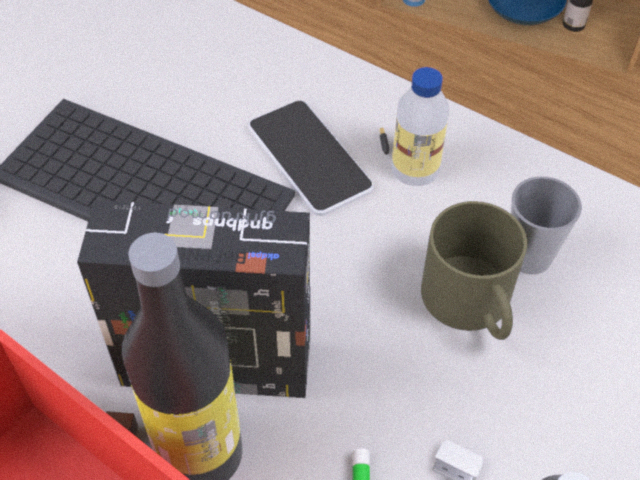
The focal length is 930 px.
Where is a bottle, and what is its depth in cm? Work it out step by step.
Pixel: (180, 368)
Edge pixels: (125, 366), (228, 350)
Span in pixels = sqrt((228 - 125)^2 + (366 - 350)^2) = 104 px
Real span: about 7.4 cm
Depth = focal length * real span / span in pixels = 930 * 7.4 / 104 = 66.2 cm
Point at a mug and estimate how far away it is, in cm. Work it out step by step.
Pixel: (473, 252)
Edge pixels: (462, 329), (485, 202)
Span in pixels = sqrt((485 - 462)^2 + (329 - 202)^2) = 129 px
Real span: about 12.4 cm
Depth = focal length * real span / span in pixels = 930 * 12.4 / 129 = 89.4 cm
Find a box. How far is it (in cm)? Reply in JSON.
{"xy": [219, 274], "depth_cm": 70.0}
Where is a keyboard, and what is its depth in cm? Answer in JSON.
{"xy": [125, 168], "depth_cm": 99.8}
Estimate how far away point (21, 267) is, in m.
0.940
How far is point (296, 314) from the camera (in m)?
0.738
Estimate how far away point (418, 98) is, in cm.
92.2
